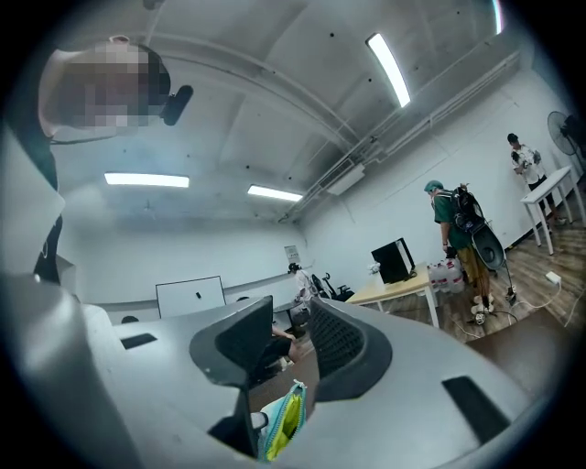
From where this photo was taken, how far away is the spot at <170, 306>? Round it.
Roughly 1.81 m
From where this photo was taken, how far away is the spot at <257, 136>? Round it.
Roughly 2.11 m
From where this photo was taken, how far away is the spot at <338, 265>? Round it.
Roughly 3.82 m
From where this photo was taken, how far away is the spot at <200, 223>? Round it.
Roughly 3.02 m
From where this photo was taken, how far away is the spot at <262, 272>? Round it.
Roughly 3.47 m
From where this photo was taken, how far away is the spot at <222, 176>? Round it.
Roughly 2.56 m
